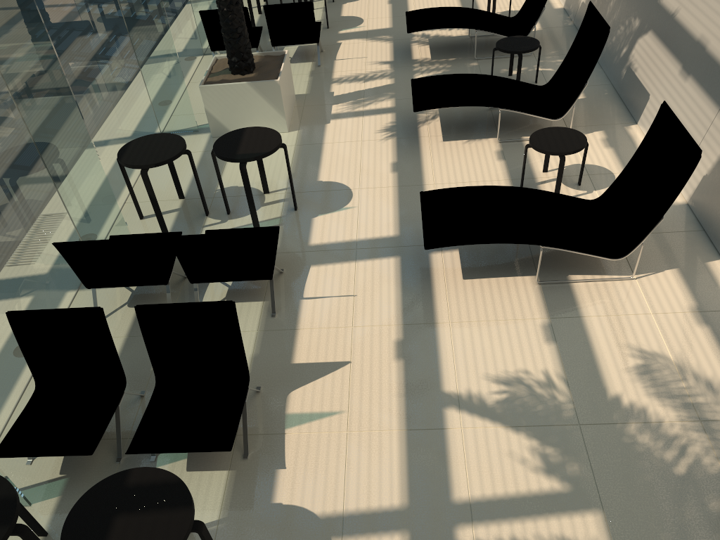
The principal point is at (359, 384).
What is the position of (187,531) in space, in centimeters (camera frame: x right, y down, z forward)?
(-87, 75, 311)

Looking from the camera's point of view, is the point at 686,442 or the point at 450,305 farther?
the point at 450,305

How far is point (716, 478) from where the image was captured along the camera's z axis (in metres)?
3.94

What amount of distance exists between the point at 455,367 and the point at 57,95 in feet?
12.8

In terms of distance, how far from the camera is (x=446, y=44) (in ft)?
31.1

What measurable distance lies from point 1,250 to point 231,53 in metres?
4.23

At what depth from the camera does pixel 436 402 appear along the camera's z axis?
4.56 metres

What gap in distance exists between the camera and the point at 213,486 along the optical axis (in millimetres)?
4207

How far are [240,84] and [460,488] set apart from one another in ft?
19.3

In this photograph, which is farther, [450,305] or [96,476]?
[450,305]

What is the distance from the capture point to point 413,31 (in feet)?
28.6

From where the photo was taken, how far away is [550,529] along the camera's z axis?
3.79m

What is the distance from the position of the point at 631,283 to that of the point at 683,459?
1.86 m

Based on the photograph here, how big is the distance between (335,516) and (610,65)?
24.4 ft

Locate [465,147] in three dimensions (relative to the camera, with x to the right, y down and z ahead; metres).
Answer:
(1.23, -2.78, 7.20)

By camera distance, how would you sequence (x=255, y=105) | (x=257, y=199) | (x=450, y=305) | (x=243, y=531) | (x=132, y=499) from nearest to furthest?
(x=132, y=499) → (x=243, y=531) → (x=450, y=305) → (x=257, y=199) → (x=255, y=105)

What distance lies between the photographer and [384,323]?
520cm

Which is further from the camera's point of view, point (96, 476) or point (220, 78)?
point (220, 78)

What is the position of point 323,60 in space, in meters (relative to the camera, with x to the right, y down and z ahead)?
(-0.56, -4.99, 9.45)

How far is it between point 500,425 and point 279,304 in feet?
7.55

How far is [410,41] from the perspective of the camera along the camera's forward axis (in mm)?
9704

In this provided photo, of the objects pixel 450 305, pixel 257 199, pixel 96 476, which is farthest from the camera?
pixel 257 199

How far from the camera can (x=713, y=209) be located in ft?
18.5
